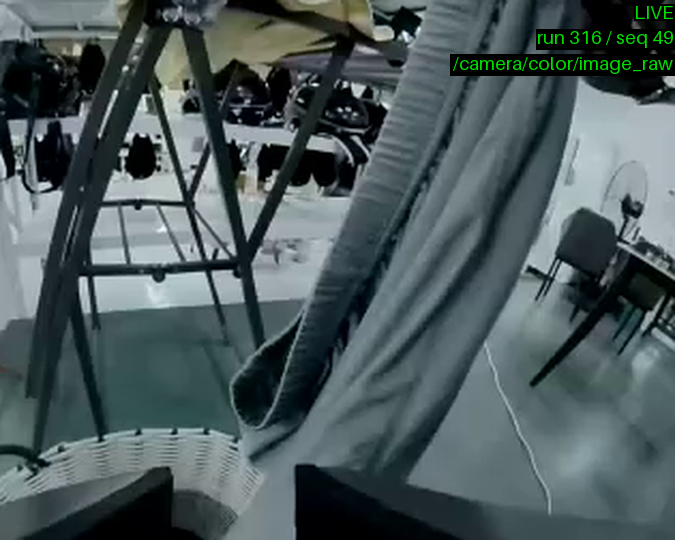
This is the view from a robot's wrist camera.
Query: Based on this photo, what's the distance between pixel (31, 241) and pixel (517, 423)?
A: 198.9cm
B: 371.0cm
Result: A
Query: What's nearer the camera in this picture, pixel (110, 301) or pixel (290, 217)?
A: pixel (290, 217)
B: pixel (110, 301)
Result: B
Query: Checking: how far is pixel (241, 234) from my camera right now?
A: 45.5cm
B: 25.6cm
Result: A
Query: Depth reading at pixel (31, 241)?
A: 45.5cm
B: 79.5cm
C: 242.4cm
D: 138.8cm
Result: B
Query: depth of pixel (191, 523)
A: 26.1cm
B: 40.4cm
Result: B
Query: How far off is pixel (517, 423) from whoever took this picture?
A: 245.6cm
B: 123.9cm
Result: B
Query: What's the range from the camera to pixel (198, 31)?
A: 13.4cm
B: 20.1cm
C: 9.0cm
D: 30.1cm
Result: D
